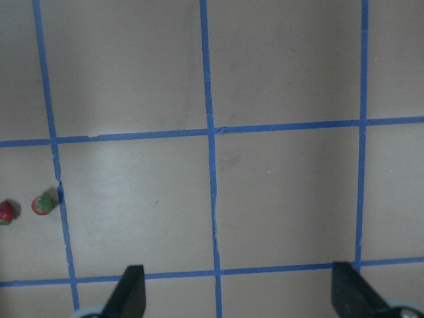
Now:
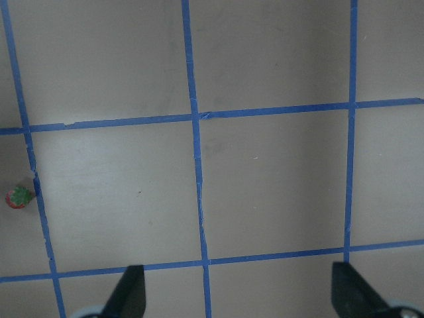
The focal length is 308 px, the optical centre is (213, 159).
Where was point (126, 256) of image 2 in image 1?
[141, 264]
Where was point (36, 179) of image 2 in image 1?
[60, 188]
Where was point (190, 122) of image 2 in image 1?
[206, 136]
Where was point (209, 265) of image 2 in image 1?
[221, 276]
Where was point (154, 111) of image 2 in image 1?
[172, 126]
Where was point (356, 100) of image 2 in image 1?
[367, 117]
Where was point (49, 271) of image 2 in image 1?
[68, 277]
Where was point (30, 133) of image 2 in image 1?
[56, 144]
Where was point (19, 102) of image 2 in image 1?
[48, 115]
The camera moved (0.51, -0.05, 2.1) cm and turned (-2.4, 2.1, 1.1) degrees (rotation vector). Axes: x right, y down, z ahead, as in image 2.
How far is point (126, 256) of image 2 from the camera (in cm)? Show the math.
In image 1: (141, 264)
Lens distortion: small
With the camera's turn undone = (141, 264) rotated by (2.4, -2.1, -1.1) degrees = (132, 252)
Disparity in x = 132 − 126 = 6 px, too small to triangulate
Depth ≈ 49.6 cm
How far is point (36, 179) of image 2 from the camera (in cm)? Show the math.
In image 1: (60, 188)
Lens distortion: small
With the camera's turn undone = (60, 188) rotated by (2.4, -2.1, -1.1) degrees = (47, 179)
Disparity in x = 47 − 36 = 11 px
Pixels from centre = 47 − 213 = -166 px
Depth = (focal length × move right − pixels from centre × move ahead) / disparity = (308 × 0.51 − (-166) × 2.1) / 11 = (157.08 − (-348.6)) / 11 = 505.68 / 11 = 46.0 cm
